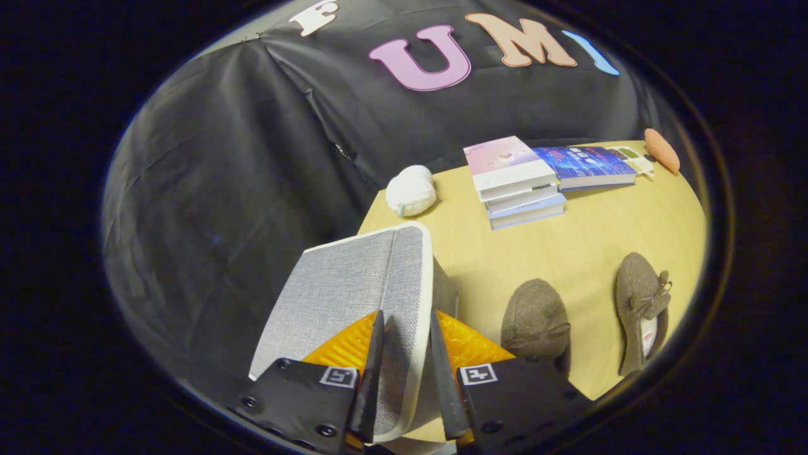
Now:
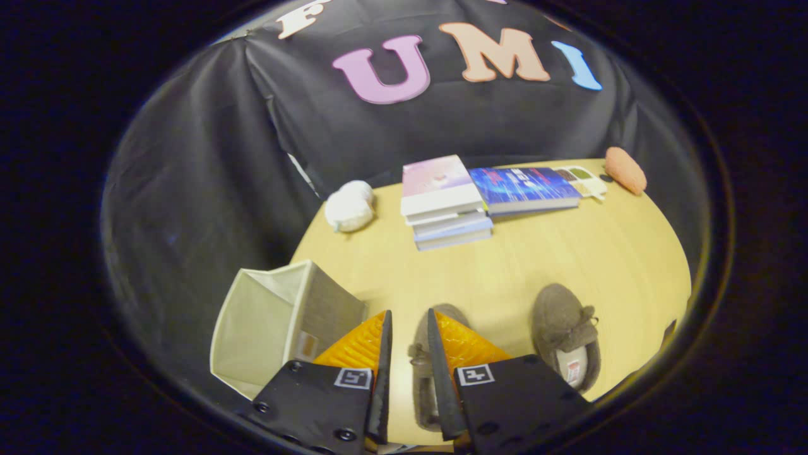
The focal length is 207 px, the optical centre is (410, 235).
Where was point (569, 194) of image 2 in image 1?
[627, 170]
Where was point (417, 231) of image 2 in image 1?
[491, 208]
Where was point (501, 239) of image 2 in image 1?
[574, 215]
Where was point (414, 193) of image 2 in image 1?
[483, 171]
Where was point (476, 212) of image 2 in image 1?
[550, 187]
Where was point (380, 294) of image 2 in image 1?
[458, 276]
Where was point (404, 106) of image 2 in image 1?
[449, 92]
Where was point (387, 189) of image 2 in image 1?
[445, 173]
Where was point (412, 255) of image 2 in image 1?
[486, 234]
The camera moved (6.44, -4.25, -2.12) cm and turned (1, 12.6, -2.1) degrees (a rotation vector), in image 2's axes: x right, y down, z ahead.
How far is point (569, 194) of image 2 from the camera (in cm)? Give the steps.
Match in image 1: (627, 170)
Lens distortion: too large to triangulate
Depth: about 41.1 cm
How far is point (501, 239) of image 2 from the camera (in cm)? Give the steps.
Match in image 1: (574, 215)
Lens distortion: too large to triangulate
Depth: about 42.2 cm
